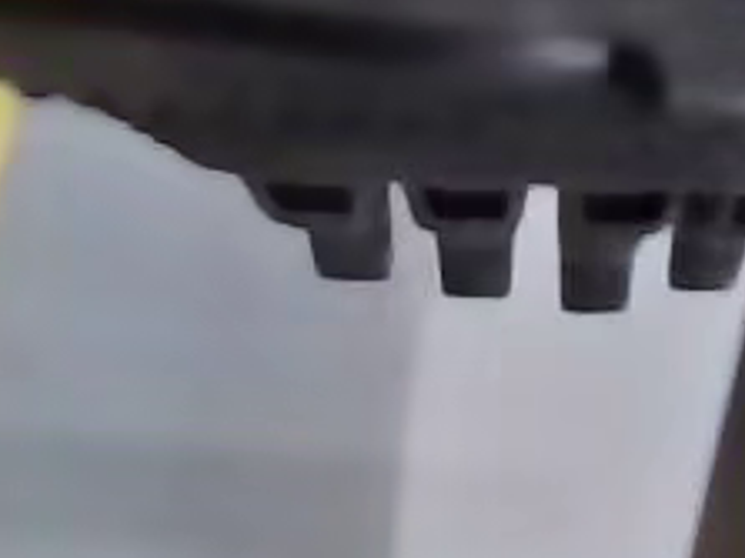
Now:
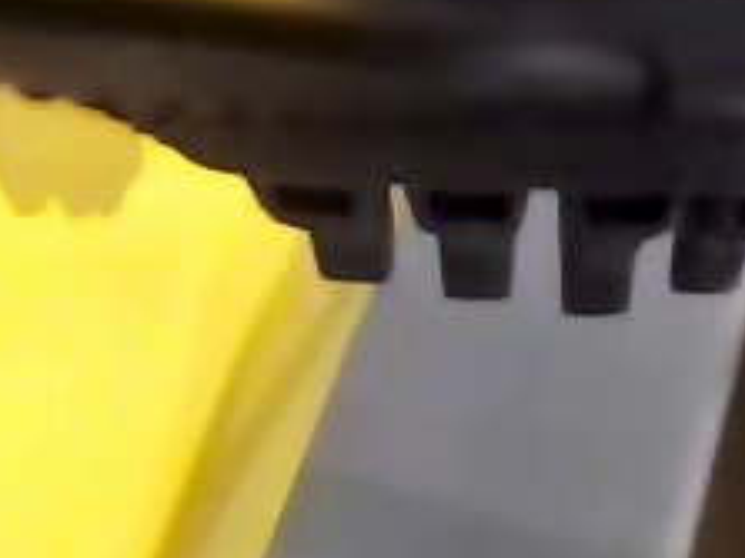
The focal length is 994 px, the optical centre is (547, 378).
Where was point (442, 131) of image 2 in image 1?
on the gripper
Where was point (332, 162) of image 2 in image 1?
on the gripper
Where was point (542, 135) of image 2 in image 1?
on the gripper
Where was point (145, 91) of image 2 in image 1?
on the gripper
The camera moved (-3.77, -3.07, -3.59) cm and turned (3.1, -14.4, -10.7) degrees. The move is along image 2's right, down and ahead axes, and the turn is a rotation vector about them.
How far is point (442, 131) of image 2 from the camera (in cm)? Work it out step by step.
Same point in image 1: it moves with the camera, so can't triangulate
Depth by eye ≈ 7.2 cm
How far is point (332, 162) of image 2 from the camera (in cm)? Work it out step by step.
Same point in image 1: it moves with the camera, so can't triangulate
Depth by eye ≈ 8.1 cm
